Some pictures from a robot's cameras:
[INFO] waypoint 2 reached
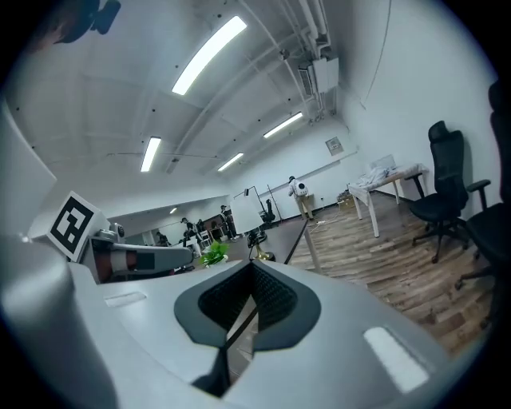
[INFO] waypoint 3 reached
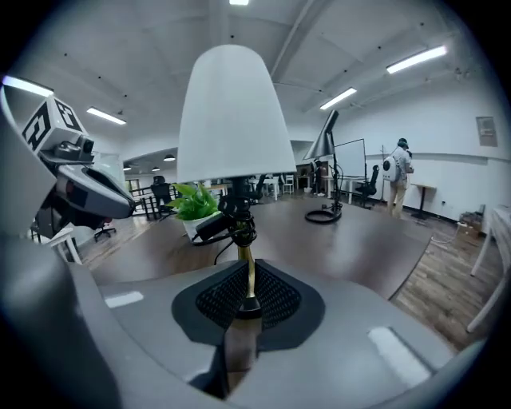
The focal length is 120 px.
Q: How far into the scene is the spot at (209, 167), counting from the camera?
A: 10 cm.
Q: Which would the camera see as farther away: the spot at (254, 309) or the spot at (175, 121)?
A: The spot at (175, 121).
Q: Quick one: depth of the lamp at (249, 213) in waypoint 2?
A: 59 cm.
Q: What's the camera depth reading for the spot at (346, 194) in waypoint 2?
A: 316 cm.
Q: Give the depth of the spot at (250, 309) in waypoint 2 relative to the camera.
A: 31 cm.
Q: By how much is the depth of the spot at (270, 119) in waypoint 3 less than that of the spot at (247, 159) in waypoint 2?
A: 480 cm.
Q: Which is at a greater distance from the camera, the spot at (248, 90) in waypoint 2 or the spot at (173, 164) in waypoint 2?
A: The spot at (173, 164) in waypoint 2.
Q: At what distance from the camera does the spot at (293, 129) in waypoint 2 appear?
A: 373 cm.
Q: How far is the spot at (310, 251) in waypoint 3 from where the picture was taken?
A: 29 cm.
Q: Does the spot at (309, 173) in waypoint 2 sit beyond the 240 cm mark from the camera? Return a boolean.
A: True
